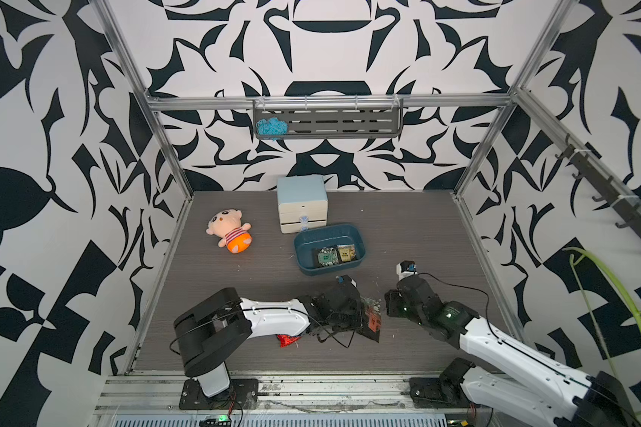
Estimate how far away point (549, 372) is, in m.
0.454
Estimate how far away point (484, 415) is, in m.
0.724
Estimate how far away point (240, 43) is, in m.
0.817
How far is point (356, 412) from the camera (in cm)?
73.4
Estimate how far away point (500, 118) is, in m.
0.974
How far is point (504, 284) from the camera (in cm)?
100.2
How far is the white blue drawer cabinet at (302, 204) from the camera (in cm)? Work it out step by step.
Endpoints: (300, 176), (305, 231)
True span ≈ 20.5 cm
Span in pixels = √((305 - 300)² + (231 - 176)²) = 55 px
Focal length ≈ 290 px
Depth = focal length × true span / span in pixels = 290 × 20.5 / 55 = 108.1 cm
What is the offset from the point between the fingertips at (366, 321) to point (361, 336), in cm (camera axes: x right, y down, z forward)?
-1.2, 5.3, 1.9
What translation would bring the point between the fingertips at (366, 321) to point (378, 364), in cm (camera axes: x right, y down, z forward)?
2.8, 11.2, -2.7
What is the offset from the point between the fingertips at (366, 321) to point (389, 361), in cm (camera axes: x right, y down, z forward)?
6.2, 10.9, -1.9
